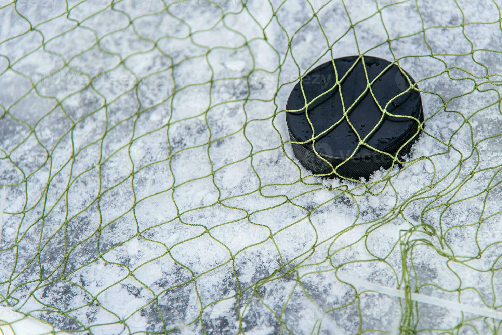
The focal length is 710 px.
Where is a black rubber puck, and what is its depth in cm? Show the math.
Pixel: (358, 115)
Endpoints: (290, 138), (419, 95)
Size in the image = √((419 - 290)² + (138 - 95)²) = 136 px
Real size ≈ 7.6 cm
Distance = focal length × real size / size in the image = 710 × 7.6 / 136 = 39.7 cm
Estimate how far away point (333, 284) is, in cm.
38.7
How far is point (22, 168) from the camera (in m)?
0.451
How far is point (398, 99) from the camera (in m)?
0.396
